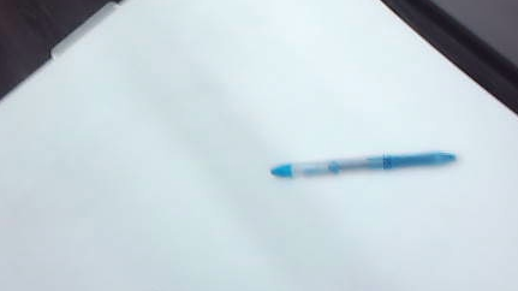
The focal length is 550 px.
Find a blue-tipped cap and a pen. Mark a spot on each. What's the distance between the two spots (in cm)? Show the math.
Blue-tipped cap: at (284, 171), depth ≈ 43.0 cm
Pen: at (430, 159), depth ≈ 40.7 cm
Offset in the image plane ≈ 10.8 cm
Depth offset = 43.0 - 40.7 = 2.3 cm
Total distance = √(offset in the image plane² + depth offset²) = √(10.8² + 2.3²) = 11.0 cm
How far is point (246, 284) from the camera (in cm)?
40.2
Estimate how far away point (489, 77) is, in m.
1.106
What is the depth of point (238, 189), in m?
0.434
